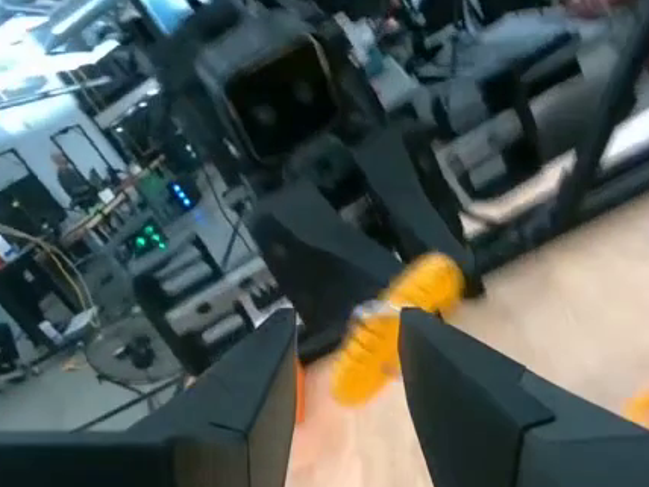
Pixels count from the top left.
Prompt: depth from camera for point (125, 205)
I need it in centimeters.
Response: 488.8 cm

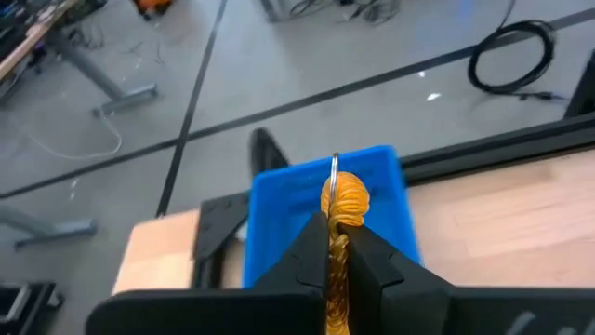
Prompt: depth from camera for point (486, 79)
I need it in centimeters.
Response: 128.1 cm

